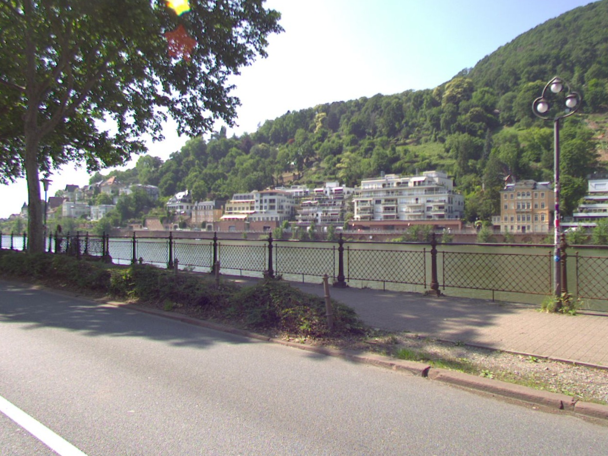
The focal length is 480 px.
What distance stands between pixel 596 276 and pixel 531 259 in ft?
3.50

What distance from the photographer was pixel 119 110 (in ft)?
80.9

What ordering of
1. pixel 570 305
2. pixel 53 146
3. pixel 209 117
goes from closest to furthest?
pixel 570 305
pixel 209 117
pixel 53 146

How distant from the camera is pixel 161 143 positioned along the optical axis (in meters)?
24.6

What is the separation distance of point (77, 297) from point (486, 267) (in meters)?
9.05

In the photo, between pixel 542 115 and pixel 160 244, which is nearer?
pixel 542 115

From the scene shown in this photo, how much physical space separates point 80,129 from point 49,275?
17567 millimetres

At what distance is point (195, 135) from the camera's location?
23527 millimetres

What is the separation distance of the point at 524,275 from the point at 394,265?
2806 millimetres

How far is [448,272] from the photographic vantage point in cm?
1000

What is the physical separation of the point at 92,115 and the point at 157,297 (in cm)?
2853

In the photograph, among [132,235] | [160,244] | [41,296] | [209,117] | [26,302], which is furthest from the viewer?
[209,117]

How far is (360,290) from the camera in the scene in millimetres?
11347

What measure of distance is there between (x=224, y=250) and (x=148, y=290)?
518 centimetres

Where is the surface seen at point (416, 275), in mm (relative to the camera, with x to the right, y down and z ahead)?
(2439, 997, 10531)

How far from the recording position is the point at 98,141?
29.4 m

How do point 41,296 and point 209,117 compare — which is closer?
point 41,296

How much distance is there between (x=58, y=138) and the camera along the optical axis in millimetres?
31568

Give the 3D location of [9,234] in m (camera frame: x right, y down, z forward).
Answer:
(-19.85, 0.38, 32.75)

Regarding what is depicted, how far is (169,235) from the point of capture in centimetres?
1682

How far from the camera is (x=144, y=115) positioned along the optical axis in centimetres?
2866

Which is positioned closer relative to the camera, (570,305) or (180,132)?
(570,305)

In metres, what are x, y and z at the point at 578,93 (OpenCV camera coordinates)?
(4.50, -2.14, 7.82)
